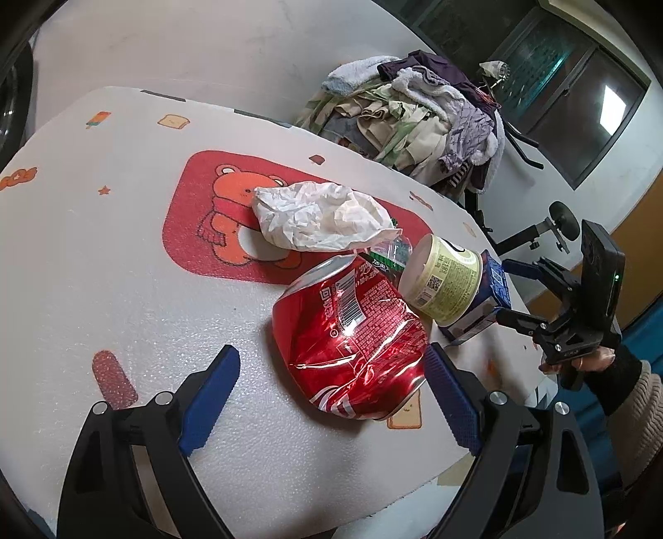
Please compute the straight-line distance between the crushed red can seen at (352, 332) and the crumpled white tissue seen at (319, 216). 3.6 inches.
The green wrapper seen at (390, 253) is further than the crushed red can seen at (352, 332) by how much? 5.0 inches.
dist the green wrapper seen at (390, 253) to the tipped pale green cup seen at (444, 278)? 3.4 inches.
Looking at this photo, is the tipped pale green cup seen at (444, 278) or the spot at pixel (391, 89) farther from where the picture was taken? The spot at pixel (391, 89).
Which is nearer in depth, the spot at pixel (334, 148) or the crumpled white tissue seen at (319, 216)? The crumpled white tissue seen at (319, 216).
